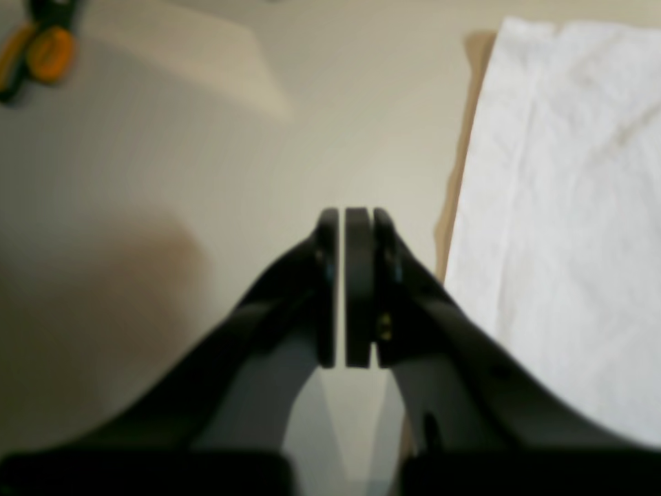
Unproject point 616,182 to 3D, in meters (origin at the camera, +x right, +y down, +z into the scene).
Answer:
(0.151, -0.035, 0.189)

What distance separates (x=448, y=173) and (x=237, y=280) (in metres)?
0.143

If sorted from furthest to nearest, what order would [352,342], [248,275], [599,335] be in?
[248,275]
[599,335]
[352,342]

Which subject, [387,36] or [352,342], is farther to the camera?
[387,36]

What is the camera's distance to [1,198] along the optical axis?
0.314m

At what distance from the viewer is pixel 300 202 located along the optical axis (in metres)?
0.241

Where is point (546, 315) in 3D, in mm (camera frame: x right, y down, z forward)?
(108, 34, 180)

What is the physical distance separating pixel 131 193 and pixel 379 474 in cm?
24.7

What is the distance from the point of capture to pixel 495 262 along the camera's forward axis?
0.196 m

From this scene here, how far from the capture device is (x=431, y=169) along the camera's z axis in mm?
223

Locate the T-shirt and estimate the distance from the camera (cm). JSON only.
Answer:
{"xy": [626, 240], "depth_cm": 17.9}

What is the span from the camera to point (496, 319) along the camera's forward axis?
0.614 ft

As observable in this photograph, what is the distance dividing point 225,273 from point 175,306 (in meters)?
0.038

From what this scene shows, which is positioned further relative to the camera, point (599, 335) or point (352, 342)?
point (599, 335)

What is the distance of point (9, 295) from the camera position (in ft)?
0.923

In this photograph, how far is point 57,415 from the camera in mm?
241

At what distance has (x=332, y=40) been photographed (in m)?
0.278

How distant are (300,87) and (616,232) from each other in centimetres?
21.8
